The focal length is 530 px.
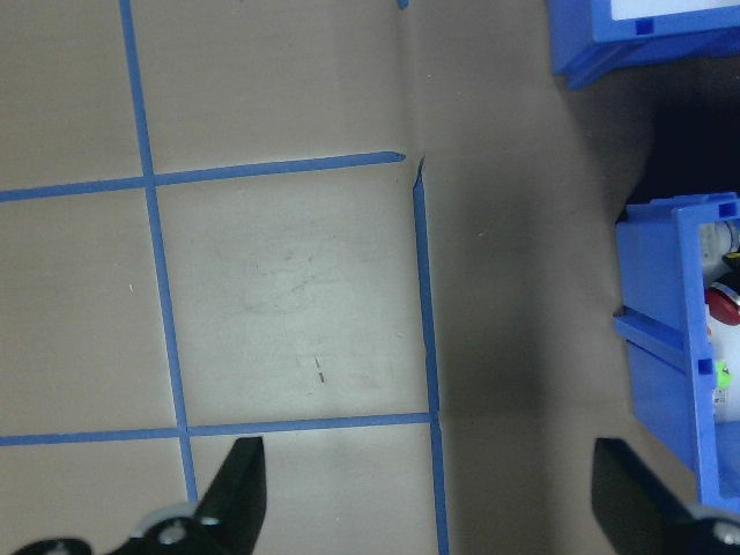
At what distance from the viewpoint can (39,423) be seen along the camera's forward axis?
1.718 feet

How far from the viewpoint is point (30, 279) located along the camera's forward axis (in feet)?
1.658

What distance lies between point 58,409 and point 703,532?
0.564 meters

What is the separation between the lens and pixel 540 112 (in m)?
0.454

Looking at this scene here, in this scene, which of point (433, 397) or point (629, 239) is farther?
point (433, 397)

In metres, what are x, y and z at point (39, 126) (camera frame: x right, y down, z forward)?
(-0.306, -0.138, 0.487)

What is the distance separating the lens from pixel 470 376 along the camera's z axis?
486mm

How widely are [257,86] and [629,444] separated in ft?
1.513

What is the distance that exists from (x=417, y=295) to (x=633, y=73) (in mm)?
258

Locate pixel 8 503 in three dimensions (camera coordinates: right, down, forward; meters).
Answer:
(-0.370, 0.228, 0.538)

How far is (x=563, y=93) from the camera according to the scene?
450 mm

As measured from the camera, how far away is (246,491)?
125 millimetres

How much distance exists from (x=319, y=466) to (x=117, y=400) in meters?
0.205

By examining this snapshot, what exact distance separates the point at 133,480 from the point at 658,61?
603 mm

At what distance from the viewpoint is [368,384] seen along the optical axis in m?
0.494

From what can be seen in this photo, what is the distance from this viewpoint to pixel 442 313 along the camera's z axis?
1.576ft

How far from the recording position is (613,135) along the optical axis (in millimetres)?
451

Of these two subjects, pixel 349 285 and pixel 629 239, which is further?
pixel 349 285

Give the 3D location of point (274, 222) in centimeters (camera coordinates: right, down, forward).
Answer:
(-9.0, -5.0, 48.2)

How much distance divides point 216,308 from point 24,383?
210 millimetres
